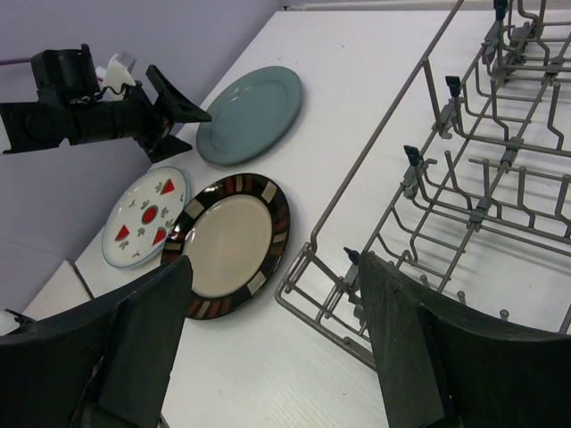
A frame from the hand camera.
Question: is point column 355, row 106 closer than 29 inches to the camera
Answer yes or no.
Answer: yes

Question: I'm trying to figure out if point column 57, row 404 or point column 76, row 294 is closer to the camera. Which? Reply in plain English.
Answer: Point column 57, row 404 is the nearer one.

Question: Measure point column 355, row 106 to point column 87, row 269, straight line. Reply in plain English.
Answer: Approximately 22.3 inches.

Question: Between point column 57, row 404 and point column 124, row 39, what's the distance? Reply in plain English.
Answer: Roughly 28.6 inches.

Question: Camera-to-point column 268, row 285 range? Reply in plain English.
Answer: I'd say 17.5 inches.

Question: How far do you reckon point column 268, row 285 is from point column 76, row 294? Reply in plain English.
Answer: 16.4 inches

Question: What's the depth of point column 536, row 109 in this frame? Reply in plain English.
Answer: The depth is 15.0 inches.

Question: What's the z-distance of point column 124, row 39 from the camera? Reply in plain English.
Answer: It's about 25.2 inches away.

